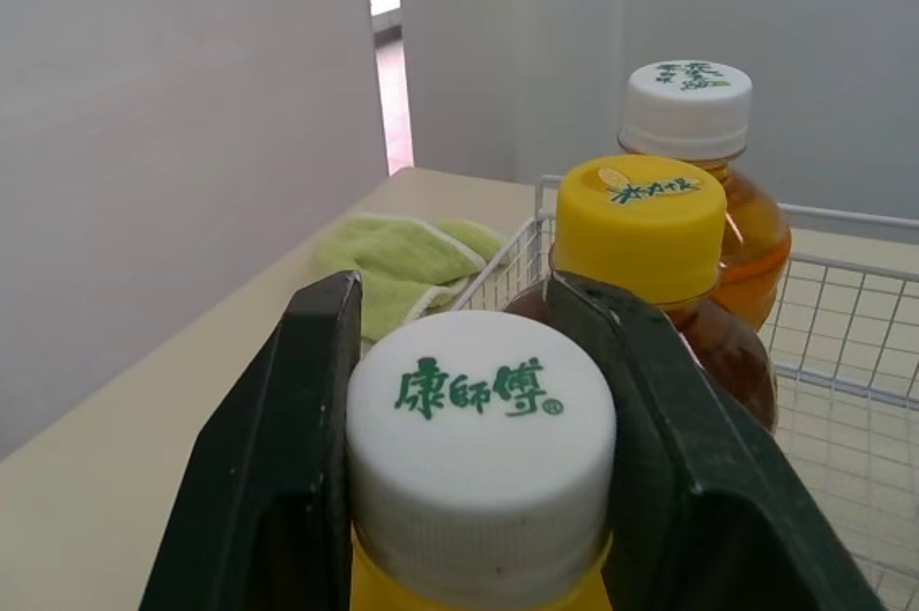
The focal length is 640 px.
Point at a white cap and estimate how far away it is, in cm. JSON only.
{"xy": [480, 449], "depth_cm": 6.6}
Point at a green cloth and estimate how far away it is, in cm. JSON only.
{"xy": [399, 265], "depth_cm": 53.8}
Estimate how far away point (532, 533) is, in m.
0.06
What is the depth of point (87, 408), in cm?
52.2
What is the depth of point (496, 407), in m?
0.07
